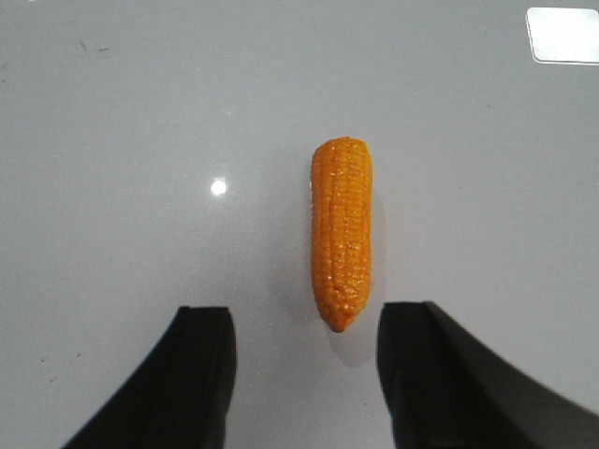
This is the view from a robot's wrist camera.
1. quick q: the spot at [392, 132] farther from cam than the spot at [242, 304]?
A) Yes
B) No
A
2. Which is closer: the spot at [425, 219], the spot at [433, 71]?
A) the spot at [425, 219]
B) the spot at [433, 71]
A
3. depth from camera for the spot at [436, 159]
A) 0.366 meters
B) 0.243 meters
A
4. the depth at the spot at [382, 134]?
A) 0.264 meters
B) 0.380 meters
B
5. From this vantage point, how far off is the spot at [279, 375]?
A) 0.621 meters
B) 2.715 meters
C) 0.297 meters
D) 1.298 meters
C
